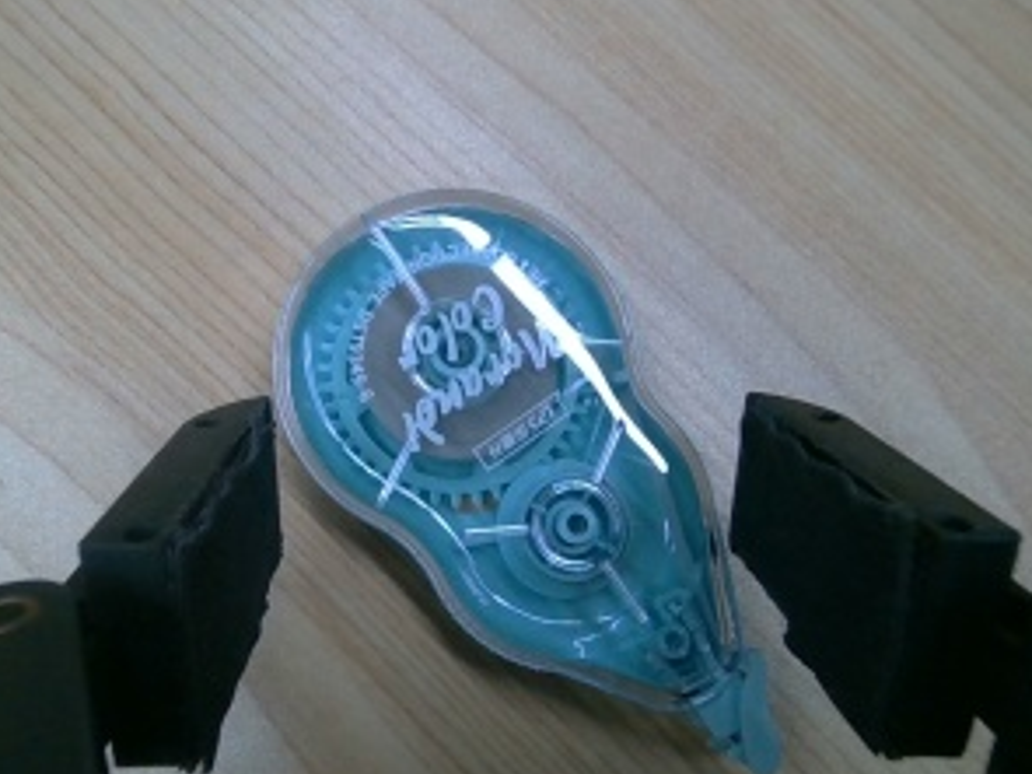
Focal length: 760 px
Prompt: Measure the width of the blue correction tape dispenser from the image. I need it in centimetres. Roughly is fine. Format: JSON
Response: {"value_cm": 4}

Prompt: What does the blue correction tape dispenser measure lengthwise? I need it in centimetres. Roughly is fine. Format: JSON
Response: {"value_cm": 8}

